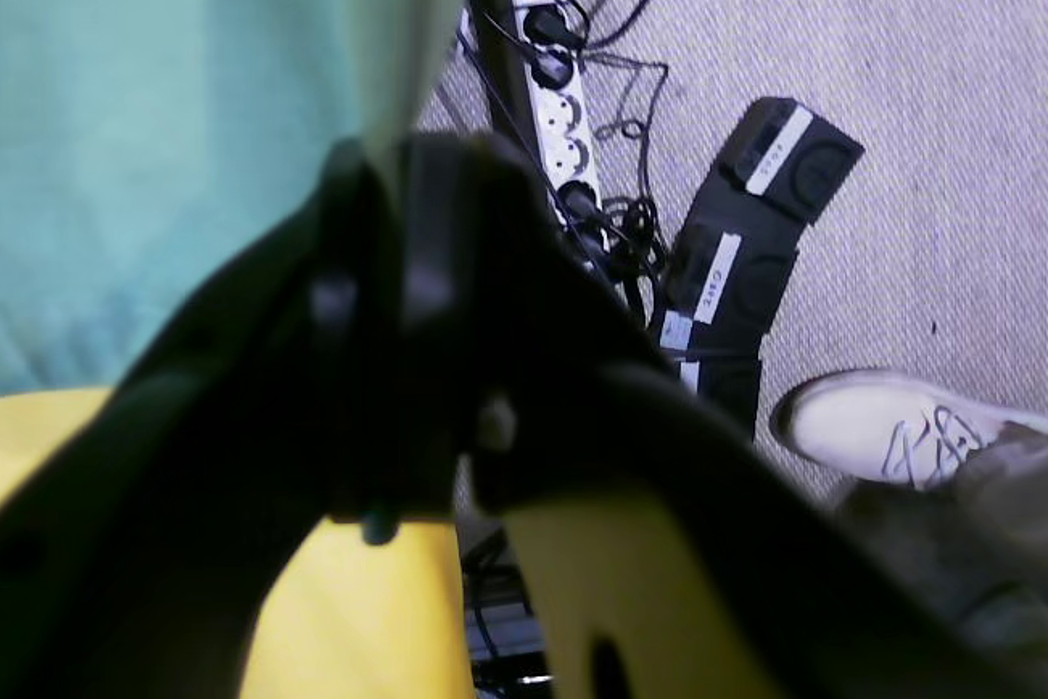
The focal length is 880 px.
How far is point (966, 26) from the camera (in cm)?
92.0
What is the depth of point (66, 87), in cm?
17.6
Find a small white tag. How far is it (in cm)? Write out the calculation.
Location: (802, 115)
Endpoints: (751, 192), (806, 110)
Span in the image = sqrt((806 - 751)**2 + (192 - 110)**2) = 99 px
Real span ~ 9.9 cm
Depth = focal length * real span / span in the image = 880 * 9.9 / 99 = 88.0 cm
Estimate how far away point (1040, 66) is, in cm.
92.8
